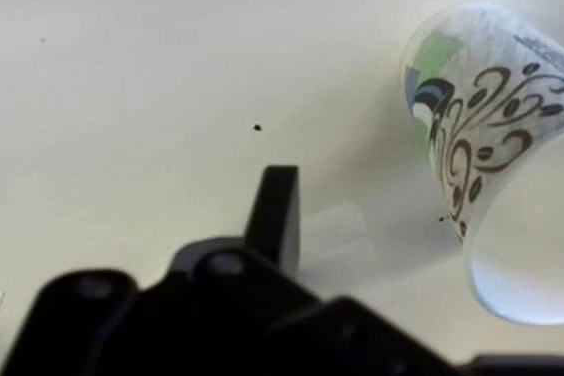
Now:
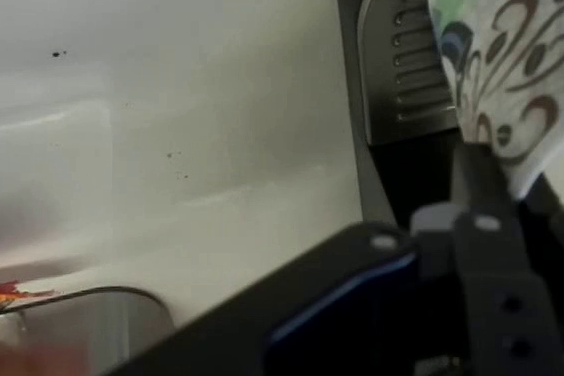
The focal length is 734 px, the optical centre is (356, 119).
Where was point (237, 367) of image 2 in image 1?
on the gripper
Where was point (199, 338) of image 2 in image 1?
on the gripper
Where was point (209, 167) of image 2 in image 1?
hidden
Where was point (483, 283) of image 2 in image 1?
on the gripper
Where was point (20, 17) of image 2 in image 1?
[421, 200]
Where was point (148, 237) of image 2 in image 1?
hidden
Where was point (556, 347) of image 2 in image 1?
on the gripper
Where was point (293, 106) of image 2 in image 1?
out of view
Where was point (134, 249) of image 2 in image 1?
hidden
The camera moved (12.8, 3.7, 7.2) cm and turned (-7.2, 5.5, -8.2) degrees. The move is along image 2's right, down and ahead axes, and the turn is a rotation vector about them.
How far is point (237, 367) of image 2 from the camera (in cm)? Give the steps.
In image 1: it moves with the camera, so can't triangulate
Depth by eye ≈ 9.2 cm
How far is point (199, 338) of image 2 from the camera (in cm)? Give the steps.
In image 1: it moves with the camera, so can't triangulate
Depth by eye ≈ 9.7 cm
